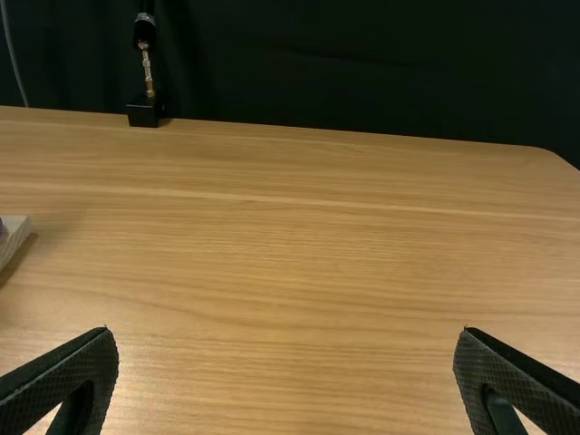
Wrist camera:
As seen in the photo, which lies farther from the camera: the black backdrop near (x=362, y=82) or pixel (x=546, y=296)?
black backdrop near (x=362, y=82)
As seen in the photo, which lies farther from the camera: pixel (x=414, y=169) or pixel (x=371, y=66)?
pixel (x=371, y=66)
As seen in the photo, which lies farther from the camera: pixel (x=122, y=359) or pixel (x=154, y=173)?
pixel (x=154, y=173)
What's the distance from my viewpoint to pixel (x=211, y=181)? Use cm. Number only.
44.0
